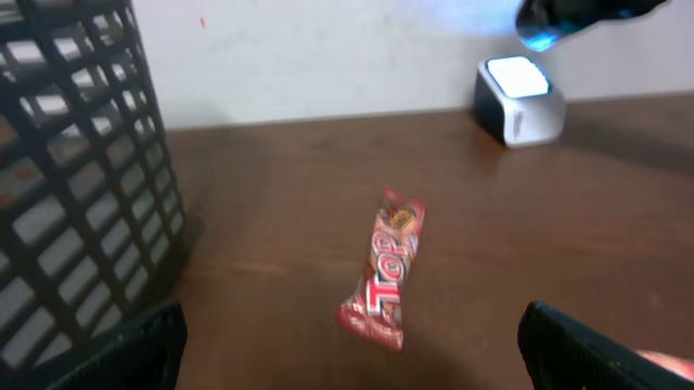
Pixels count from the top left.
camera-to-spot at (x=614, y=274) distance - 29.2 cm.
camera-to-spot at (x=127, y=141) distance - 24.6 cm.
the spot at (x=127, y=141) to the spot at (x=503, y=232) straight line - 33.1 cm.
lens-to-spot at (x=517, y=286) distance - 29.1 cm.
